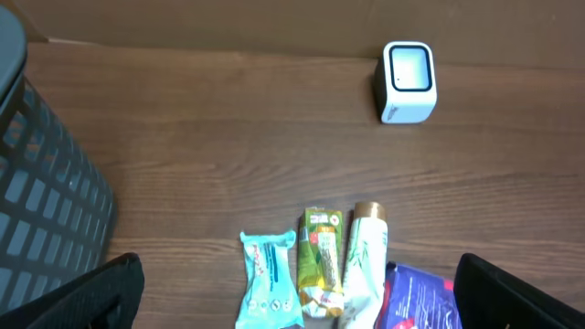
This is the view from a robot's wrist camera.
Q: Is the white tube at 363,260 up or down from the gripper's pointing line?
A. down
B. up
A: A.
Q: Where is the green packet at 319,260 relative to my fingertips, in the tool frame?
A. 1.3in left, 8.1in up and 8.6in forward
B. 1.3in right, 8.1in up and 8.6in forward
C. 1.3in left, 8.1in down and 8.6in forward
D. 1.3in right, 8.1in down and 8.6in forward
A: D.
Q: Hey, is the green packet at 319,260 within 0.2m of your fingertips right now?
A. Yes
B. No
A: B.
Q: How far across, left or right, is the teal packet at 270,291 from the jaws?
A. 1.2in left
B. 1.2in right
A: A.
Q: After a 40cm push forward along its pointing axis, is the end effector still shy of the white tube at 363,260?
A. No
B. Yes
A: A.
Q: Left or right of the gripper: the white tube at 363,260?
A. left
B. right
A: B.
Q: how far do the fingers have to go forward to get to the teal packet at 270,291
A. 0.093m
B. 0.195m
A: B.
